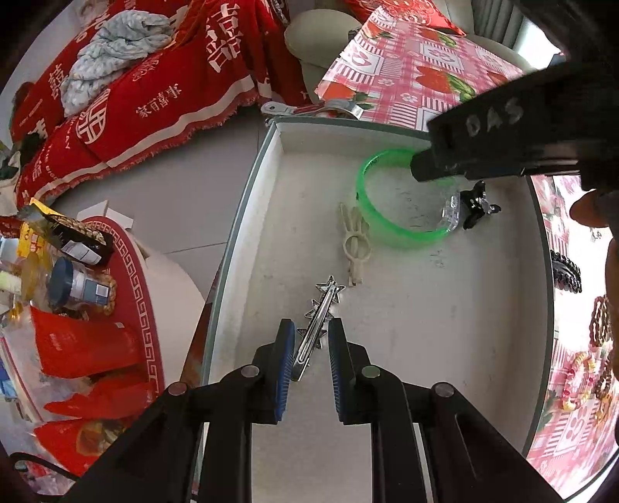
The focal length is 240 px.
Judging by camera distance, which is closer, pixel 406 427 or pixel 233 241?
pixel 406 427

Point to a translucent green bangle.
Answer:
[402,197]

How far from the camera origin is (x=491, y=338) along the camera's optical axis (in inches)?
4.83

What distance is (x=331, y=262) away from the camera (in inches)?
5.79

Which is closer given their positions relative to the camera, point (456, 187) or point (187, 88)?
point (456, 187)

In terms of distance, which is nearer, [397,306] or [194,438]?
[194,438]

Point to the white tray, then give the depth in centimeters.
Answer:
[445,348], 12.5 centimeters

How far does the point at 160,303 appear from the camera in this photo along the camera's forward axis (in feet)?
1.312

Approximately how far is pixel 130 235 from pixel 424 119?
1.917ft

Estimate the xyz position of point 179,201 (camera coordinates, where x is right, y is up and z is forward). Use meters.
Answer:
(-0.535, 0.255, 0.835)

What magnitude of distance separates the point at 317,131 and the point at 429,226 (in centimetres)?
10.4

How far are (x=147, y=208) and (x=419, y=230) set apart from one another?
1.082m

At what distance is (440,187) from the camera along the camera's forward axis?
153mm

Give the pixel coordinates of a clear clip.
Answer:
(450, 211)

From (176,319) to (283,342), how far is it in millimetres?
448

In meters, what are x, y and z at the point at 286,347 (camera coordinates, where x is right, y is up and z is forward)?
(-0.010, -0.034, 0.092)

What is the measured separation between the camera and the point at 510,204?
0.481 ft

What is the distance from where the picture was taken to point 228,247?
12.4 cm

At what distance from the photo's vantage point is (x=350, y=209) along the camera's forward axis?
0.154 metres

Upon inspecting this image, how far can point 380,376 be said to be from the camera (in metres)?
0.073
